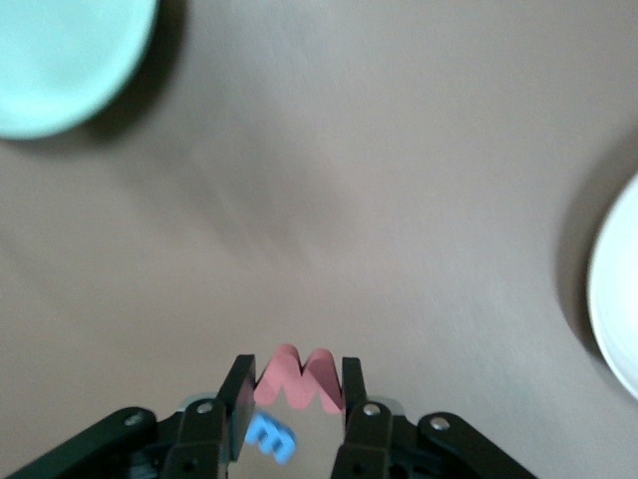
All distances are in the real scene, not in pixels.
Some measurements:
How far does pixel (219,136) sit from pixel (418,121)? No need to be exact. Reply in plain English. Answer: roughly 0.13 metres
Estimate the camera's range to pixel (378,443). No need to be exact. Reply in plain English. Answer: Its depth is about 0.10 metres.
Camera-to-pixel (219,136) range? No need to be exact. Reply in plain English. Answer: 0.26 metres or so.
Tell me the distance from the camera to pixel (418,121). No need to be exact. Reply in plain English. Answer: Roughly 0.25 metres from the viewpoint.
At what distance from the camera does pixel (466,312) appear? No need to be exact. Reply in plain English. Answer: Maybe 0.26 metres.
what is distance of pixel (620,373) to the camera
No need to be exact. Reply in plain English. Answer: About 0.25 metres from the camera.
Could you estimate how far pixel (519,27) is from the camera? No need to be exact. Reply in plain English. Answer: 0.23 metres from the camera.
